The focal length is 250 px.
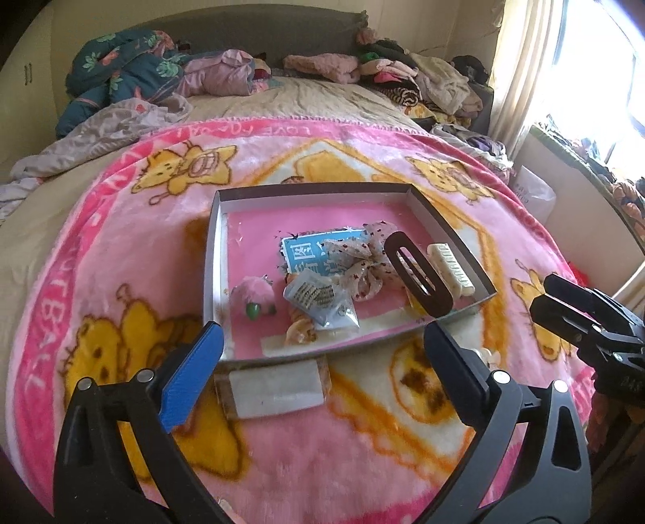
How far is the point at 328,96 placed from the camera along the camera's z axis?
945 millimetres

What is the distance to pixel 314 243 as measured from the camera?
29.9 cm

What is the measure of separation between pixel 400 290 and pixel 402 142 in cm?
52.3

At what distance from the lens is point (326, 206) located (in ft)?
1.168

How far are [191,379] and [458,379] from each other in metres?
0.098

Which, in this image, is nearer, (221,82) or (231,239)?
(231,239)

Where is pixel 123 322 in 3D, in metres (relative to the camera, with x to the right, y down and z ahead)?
(-0.205, 0.067, 0.189)

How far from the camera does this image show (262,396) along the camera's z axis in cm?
16.5

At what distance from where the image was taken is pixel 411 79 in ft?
3.992

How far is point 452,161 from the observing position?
0.580 meters

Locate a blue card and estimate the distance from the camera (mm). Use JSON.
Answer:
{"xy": [302, 254], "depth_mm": 285}

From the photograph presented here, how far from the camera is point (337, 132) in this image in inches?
23.21

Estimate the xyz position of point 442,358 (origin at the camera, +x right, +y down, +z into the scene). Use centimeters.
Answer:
(4.9, 4.1, 8.7)

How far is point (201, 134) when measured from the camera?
480mm

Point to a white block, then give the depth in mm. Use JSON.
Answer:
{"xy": [274, 387], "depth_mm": 169}

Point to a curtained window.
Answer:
(564, 73)

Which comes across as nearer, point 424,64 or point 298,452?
point 298,452

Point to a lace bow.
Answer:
(363, 262)

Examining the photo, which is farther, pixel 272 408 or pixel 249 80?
pixel 249 80

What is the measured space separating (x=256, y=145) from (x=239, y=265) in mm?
325

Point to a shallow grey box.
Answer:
[216,242]

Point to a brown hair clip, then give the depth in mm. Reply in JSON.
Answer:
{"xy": [419, 278], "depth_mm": 241}

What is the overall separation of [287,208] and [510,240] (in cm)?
41.8
